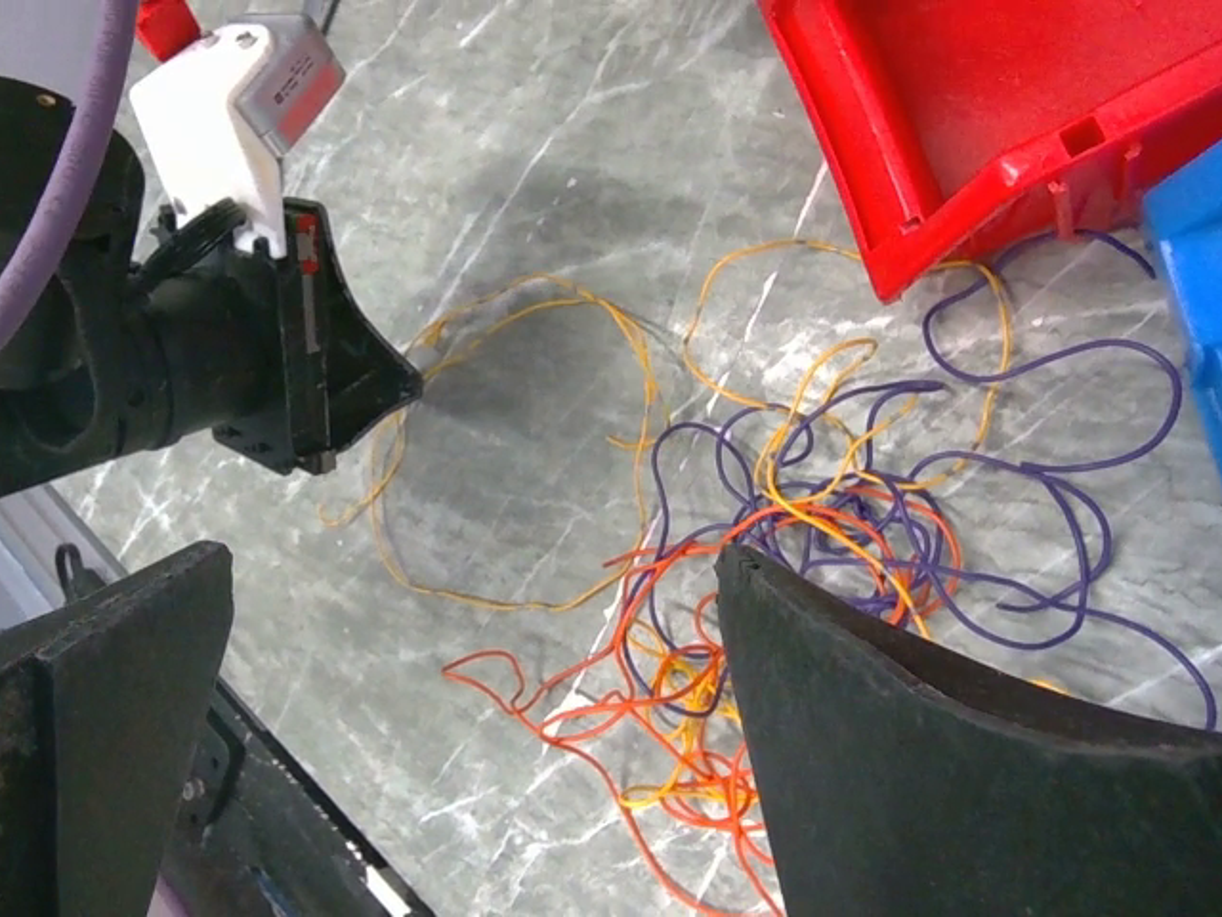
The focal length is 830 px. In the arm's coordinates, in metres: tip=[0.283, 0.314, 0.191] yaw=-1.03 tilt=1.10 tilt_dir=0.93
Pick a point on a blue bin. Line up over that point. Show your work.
Blue bin: at (1221, 211)
Spot straight below the gripper: (796, 548)
Error right in the picture ≈ 0.116 m
Error up in the picture ≈ 0.074 m
Picture right, in the arm's axes = (cos(yaw), sin(yaw)) = (cos(-1.03), sin(-1.03)) = (0.515, -0.857)
Picture up, in the arm's axes = (-sin(yaw), cos(yaw)) = (0.857, 0.515)
Move = error right × picture right + error up × picture up = 0.116 × (0.515, -0.857) + 0.074 × (0.857, 0.515) = (0.123, -0.061) m
New position = tip + move = (0.283, 0.314) + (0.123, -0.061) = (0.406, 0.253) m
Length of the move = √(0.123² + (-0.061)²) = 0.137 m
Already lined up (within 0.02 m)? 0.137 ≥ 0.02, so no
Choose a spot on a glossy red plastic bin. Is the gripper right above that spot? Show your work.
Glossy red plastic bin: at (1007, 113)
Spot straight below the gripper: (796, 548)
Error right in the picture ≈ 0.072 m
Error up in the picture ≈ 0.135 m
Picture right, in the arm's axes = (cos(yaw), sin(yaw)) = (cos(-1.03), sin(-1.03)) = (0.515, -0.857)
Picture up, in the arm's axes = (-sin(yaw), cos(yaw)) = (0.857, 0.515)
Move = error right × picture right + error up × picture up = 0.072 × (0.515, -0.857) + 0.135 × (0.857, 0.515) = (0.153, 0.008) m
New position = tip + move = (0.283, 0.314) + (0.153, 0.008) = (0.436, 0.322) m
Length of the move = √(0.153² + 0.008²) = 0.153 m
Lined up (within 0.02 m)? 0.153 ≥ 0.02, so no
